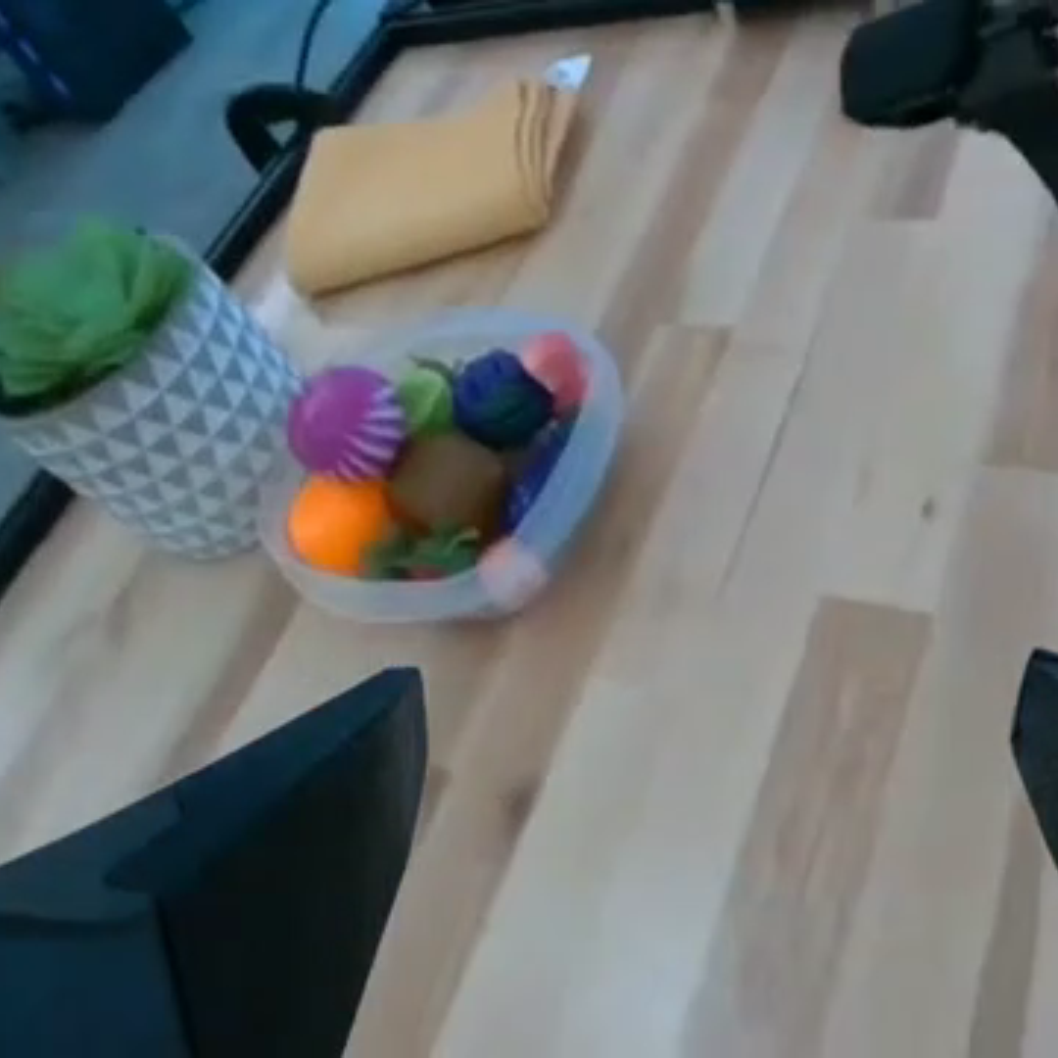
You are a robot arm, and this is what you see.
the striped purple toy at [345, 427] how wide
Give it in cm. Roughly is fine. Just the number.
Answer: 5
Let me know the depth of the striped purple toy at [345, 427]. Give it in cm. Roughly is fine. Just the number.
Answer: 43
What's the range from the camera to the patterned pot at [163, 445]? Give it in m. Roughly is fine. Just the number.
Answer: 0.46
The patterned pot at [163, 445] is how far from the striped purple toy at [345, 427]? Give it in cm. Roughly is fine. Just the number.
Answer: 11
